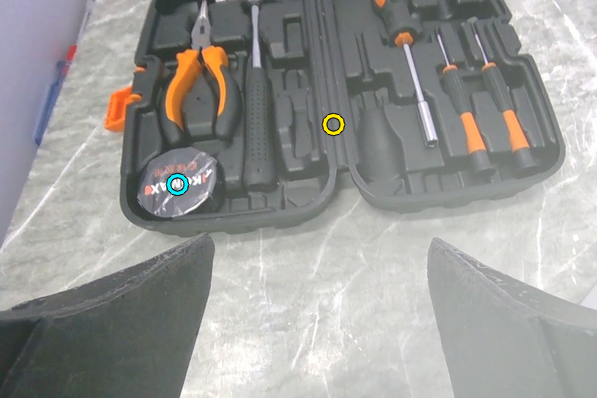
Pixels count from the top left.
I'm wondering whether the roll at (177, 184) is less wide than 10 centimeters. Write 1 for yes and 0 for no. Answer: 1
